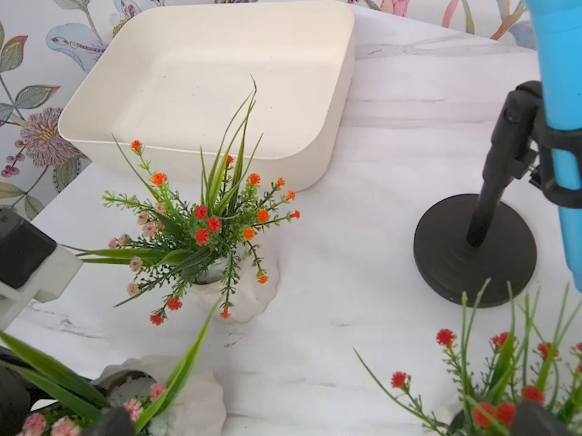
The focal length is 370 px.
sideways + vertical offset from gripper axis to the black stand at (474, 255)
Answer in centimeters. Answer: 14.8cm to the right; 9.8cm down
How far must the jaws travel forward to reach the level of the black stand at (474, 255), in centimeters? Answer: 24.6cm
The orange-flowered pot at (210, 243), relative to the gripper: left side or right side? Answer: left
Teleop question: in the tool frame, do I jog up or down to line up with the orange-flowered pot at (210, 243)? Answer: down
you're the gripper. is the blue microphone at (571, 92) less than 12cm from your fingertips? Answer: no
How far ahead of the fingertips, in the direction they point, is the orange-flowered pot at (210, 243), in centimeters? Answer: 16.7cm
